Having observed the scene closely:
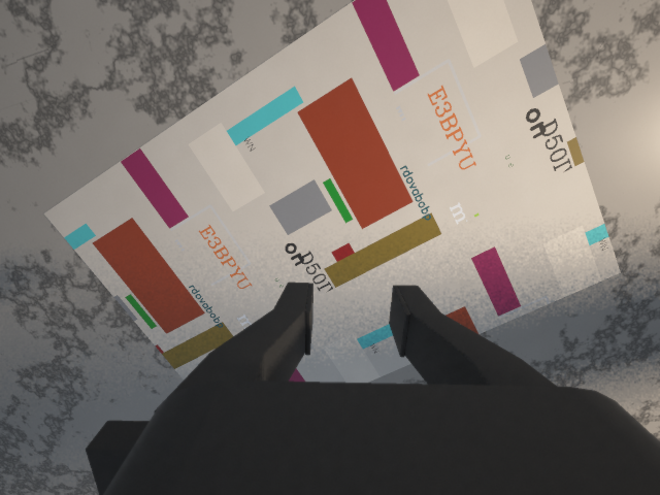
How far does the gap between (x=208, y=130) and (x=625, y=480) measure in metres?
0.199

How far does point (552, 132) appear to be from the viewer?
0.172 m

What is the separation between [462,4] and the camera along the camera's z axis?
0.156 m

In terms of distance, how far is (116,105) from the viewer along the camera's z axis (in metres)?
0.176

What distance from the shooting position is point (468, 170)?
18.0 centimetres

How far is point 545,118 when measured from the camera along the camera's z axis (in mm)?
170

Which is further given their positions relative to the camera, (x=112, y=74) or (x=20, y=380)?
(x=20, y=380)

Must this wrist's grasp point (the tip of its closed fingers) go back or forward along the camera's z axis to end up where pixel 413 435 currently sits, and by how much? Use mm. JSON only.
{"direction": "back", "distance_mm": 75}

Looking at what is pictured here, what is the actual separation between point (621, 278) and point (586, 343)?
0.160 ft

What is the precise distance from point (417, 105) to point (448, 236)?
0.078 meters

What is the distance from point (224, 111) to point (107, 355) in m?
0.193

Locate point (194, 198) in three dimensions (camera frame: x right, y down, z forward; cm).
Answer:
(-8.3, -3.0, 19.1)

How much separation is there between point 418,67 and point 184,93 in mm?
128

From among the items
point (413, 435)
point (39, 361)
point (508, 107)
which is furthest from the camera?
point (39, 361)

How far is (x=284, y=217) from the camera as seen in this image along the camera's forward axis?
0.630 feet

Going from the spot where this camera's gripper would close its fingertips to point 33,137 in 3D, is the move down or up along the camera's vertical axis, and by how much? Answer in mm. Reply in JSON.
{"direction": "up", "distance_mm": 84}

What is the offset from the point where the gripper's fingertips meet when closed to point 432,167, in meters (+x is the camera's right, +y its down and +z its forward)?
(0.052, -0.065, 0.073)

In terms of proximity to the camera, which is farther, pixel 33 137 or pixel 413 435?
pixel 33 137

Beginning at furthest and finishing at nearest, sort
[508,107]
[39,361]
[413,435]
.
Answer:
[39,361], [508,107], [413,435]

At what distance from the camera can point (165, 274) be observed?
0.678 ft

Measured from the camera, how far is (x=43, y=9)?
0.163 m

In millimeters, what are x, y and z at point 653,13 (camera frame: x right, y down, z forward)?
(160, -115, 155)

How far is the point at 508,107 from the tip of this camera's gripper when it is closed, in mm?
144

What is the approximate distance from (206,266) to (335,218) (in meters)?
0.090

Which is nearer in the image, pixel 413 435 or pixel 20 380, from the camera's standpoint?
pixel 413 435

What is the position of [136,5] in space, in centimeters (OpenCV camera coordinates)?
(-10.0, -12.5, 16.1)

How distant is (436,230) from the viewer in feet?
0.627
